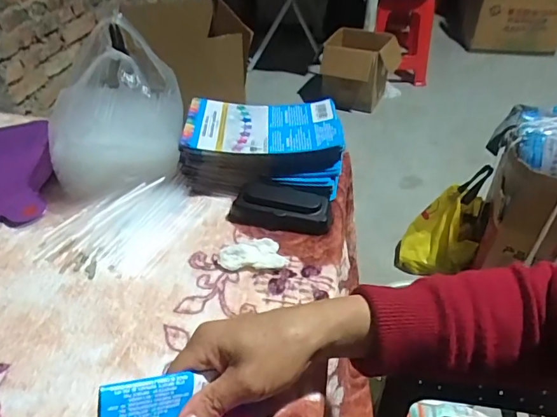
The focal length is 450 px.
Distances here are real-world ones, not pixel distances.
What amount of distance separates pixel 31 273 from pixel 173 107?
0.23m

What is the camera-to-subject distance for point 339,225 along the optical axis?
50.2cm

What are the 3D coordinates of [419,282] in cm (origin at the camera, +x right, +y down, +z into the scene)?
(11.2, 5.9, 35.6)

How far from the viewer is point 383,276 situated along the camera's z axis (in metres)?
1.60

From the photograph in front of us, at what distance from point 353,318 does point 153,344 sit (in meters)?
0.17

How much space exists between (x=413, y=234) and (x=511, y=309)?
1178 mm

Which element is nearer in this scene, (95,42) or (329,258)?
(329,258)

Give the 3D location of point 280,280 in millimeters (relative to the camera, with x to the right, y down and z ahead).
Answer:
(2, 69, 430)

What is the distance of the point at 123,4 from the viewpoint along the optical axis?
169.3 cm

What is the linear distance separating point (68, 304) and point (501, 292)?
1.233ft

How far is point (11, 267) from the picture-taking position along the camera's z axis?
17.44 inches

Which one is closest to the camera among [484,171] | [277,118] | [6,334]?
[6,334]

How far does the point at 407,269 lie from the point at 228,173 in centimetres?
113.0

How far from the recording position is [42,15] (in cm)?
139.3

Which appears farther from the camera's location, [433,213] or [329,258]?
[433,213]

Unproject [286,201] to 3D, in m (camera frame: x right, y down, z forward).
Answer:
(0.009, -0.008, 0.487)

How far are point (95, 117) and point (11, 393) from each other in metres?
0.26

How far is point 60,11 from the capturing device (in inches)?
57.81

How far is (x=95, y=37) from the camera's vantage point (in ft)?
1.72

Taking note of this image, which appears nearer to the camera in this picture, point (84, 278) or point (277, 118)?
point (84, 278)

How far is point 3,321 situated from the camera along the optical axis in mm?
396

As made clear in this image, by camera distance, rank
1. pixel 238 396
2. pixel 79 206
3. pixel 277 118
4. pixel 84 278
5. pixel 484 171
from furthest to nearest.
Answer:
pixel 484 171
pixel 277 118
pixel 79 206
pixel 84 278
pixel 238 396

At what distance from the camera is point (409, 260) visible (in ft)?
4.82
